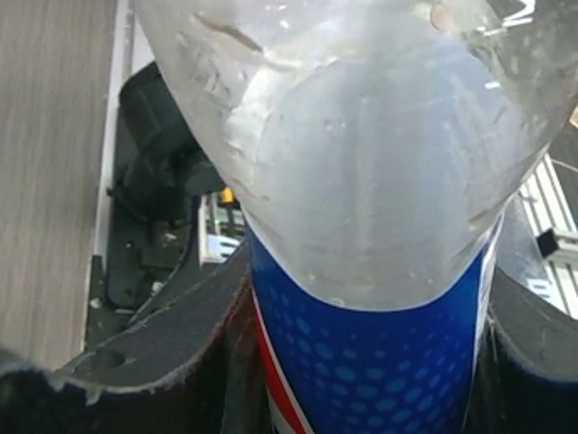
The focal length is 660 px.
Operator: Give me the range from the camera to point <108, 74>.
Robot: 61.5 cm
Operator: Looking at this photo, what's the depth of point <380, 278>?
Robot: 7.6 cm
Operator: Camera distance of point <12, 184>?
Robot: 52.2 cm
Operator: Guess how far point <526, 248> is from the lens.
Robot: 75.8 cm
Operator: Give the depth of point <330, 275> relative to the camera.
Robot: 7.7 cm
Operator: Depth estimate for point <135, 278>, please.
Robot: 51.8 cm
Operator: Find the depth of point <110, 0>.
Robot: 66.4 cm
